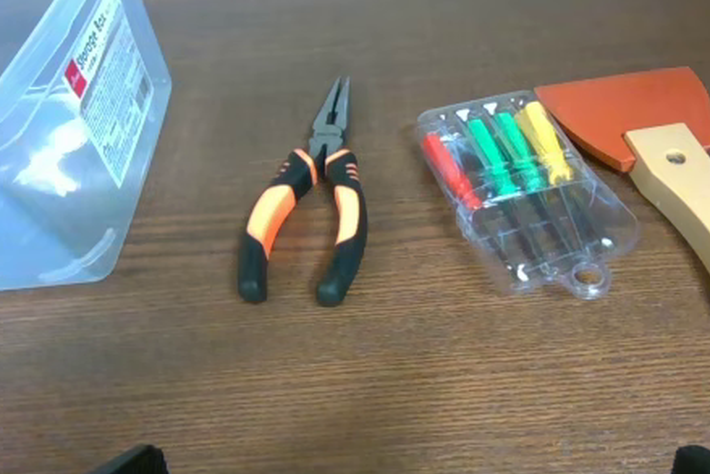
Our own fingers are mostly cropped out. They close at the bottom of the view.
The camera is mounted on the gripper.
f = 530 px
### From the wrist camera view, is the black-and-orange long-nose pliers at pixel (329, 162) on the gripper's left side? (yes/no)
Yes.

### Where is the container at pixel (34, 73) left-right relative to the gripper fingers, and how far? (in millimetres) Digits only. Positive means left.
+144

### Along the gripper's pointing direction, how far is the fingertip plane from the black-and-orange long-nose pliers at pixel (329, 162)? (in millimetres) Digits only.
206

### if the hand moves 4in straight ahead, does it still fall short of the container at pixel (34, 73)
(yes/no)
Yes.

